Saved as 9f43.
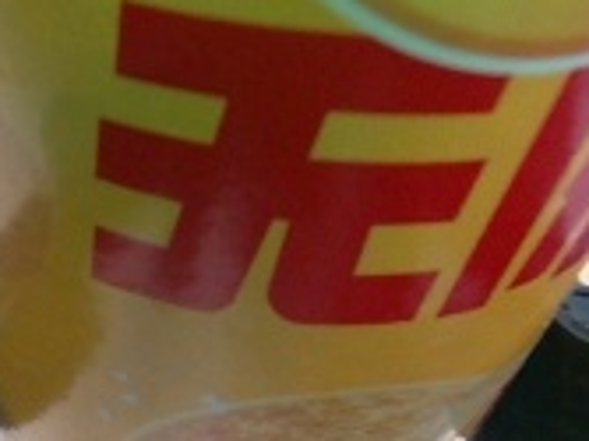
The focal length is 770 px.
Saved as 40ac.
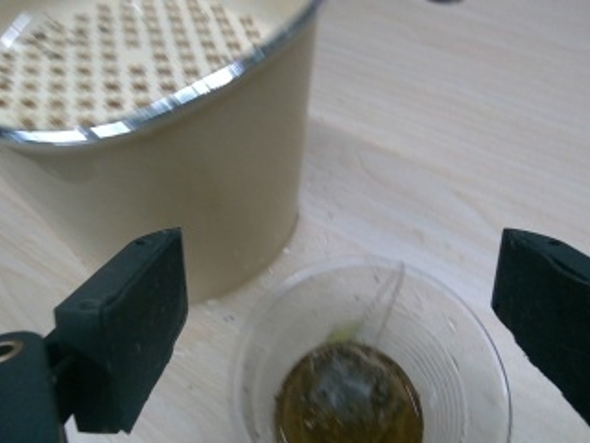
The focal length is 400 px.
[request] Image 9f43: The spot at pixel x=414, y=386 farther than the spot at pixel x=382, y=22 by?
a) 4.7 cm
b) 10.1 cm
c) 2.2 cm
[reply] c
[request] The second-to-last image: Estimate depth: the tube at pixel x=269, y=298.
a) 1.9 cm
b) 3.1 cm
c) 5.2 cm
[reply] c
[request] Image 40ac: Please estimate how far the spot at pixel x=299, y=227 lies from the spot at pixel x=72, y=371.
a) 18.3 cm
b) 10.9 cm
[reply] a
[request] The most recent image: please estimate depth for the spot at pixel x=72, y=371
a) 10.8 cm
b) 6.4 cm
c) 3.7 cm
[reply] b
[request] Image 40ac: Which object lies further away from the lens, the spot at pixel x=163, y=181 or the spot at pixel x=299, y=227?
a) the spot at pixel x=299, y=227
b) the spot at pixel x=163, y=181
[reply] a
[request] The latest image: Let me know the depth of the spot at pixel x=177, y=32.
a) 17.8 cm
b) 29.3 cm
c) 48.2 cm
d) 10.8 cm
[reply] a
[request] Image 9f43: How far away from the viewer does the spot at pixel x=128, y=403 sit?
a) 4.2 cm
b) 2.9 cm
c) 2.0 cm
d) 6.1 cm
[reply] d
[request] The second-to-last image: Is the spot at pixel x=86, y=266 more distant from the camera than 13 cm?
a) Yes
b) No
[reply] b
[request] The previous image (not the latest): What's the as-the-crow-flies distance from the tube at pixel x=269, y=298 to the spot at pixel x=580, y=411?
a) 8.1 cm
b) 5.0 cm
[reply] b
